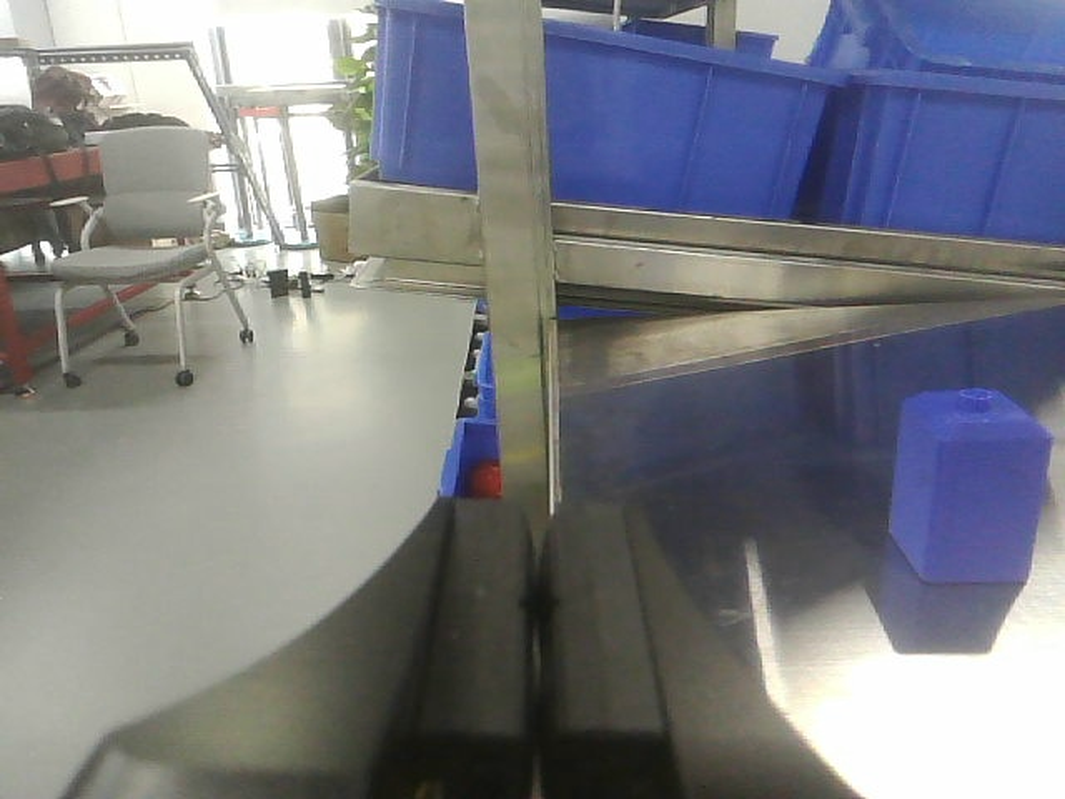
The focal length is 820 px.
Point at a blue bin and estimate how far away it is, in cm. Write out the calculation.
Position in the image: (937, 153)
Edges: (935, 232), (949, 75)
Apparent span = √((949 − 935)² + (232 − 75)²) = 158 px
Physical span ≈ 14.7 cm
Distance = focal length × physical span ÷ apparent span = 820 × 14.7 ÷ 158 = 76.3 cm
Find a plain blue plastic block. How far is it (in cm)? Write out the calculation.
Position in the image: (974, 453)
Edges: (960, 581), (980, 389)
Apparent span = √((980 − 960)² + (581 − 389)²) = 193 px
Physical span ≈ 8.1 cm
Distance = focal length × physical span ÷ apparent span = 820 × 8.1 ÷ 193 = 34.4 cm
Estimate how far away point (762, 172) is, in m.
0.85
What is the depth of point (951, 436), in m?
0.33
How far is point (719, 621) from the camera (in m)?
0.33
